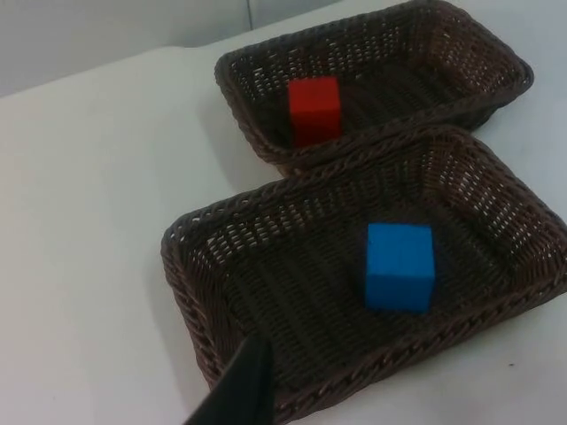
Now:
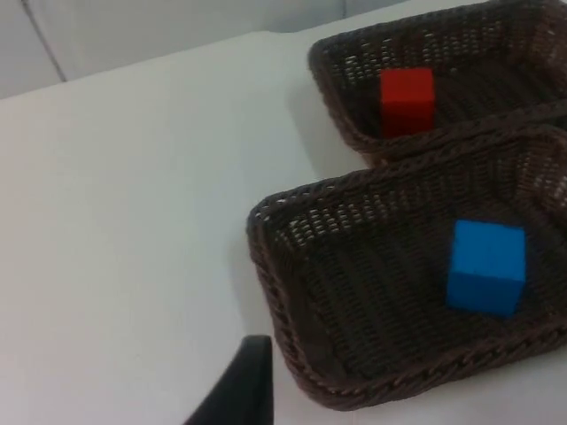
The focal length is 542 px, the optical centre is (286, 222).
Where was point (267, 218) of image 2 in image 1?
[182, 238]
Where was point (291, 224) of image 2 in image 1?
[208, 242]
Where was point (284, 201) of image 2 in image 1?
[199, 219]
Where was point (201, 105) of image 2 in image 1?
[109, 126]
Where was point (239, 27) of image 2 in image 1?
[144, 43]
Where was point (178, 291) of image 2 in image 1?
[95, 322]
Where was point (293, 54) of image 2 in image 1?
[202, 68]
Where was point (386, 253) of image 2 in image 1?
[306, 262]
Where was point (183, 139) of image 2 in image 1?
[92, 162]
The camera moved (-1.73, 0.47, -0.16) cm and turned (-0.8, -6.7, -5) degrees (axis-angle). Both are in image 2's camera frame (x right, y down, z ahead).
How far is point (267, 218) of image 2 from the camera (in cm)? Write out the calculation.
Same point in image 1: (182, 238)
Lens distortion: small
Corrected for the turn = (182, 238) rotated by (0.8, 6.7, 5) degrees = (246, 224)
Shift in x = 246 − 267 = -21 px
Pixels from centre = 246 − 286 = -40 px
Depth = (focal length × move right − pixels from centre × move ahead) / shift = (542 × (-1.73) − (-40) × (-0.16)) / (-21) = (-937.66 − 6.4) / (-21) = -944.06 / (-21) = 45.0 cm
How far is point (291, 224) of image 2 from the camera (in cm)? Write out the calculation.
Same point in image 1: (208, 242)
Lens distortion: small
Corrected for the turn = (208, 242) rotated by (0.8, 6.7, 5) degrees = (271, 230)
Shift in x = 271 − 291 = -20 px
Pixels from centre = 271 − 286 = -15 px
Depth = (focal length × move right − pixels from centre × move ahead) / shift = (542 × (-1.73) − (-15) × (-0.16)) / (-20) = (-937.66 − 2.4) / (-20) = -940.06 / (-20) = 47.0 cm
